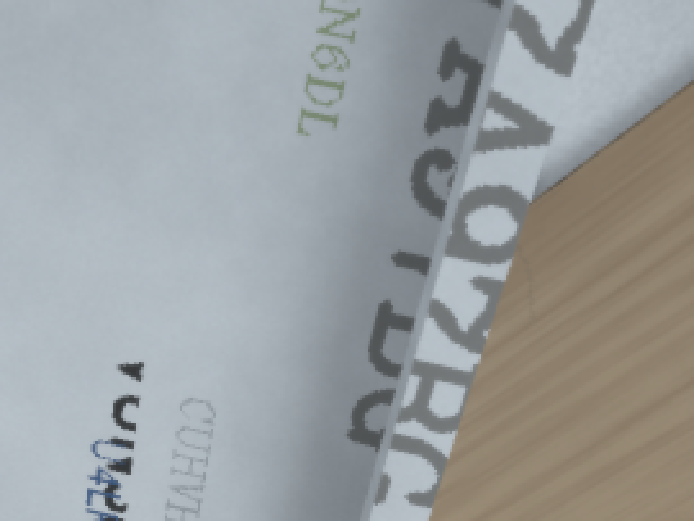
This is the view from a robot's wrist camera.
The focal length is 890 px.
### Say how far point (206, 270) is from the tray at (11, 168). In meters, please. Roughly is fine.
0.03 m

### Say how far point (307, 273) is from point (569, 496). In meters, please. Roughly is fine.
0.05 m

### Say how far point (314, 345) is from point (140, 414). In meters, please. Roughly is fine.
0.03 m

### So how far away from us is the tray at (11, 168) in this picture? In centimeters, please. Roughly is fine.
11 cm

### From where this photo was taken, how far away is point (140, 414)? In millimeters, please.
130 mm

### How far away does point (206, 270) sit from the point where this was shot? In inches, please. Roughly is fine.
5 in

